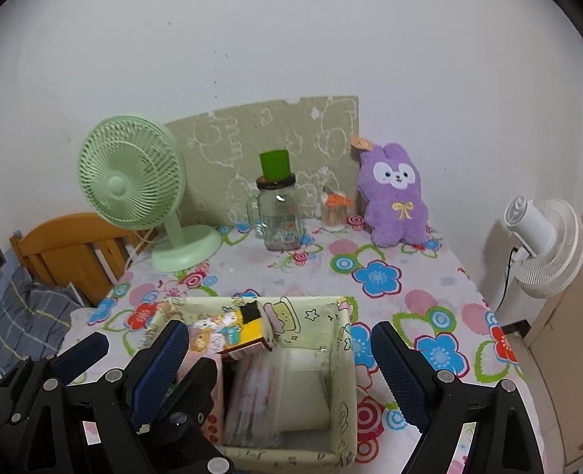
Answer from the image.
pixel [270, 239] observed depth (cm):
47.6
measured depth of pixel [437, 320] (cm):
29.4
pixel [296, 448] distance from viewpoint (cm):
17.3
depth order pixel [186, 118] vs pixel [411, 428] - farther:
pixel [186, 118]
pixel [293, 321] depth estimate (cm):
23.9
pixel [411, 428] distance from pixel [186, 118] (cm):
66.8
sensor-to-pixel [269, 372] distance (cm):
18.7
